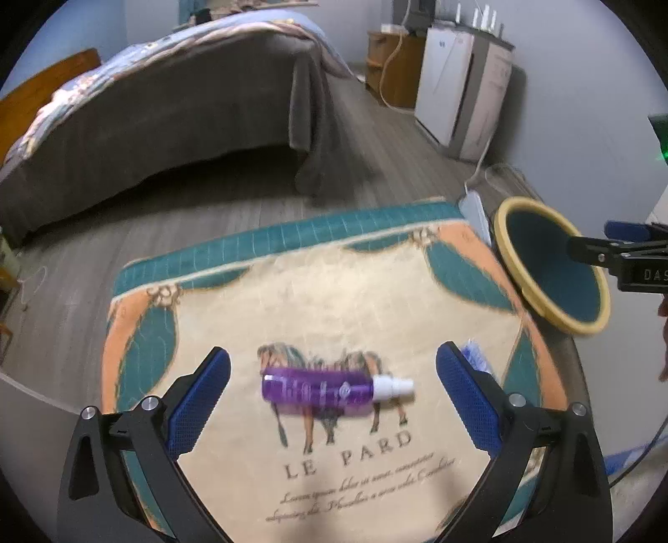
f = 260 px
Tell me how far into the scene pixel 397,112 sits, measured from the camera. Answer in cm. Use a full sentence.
The depth of pixel 397,112 is 125.4 centimetres.
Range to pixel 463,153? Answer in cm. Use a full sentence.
Seen from the camera, pixel 463,153 lies at a depth of 92.1 centimetres.
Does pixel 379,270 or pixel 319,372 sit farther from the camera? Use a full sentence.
Of pixel 379,270 and pixel 319,372, the more remote from the camera is pixel 379,270.
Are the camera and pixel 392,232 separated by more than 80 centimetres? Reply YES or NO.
NO
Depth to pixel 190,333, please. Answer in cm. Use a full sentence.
The depth of pixel 190,333 is 23.5 centimetres.
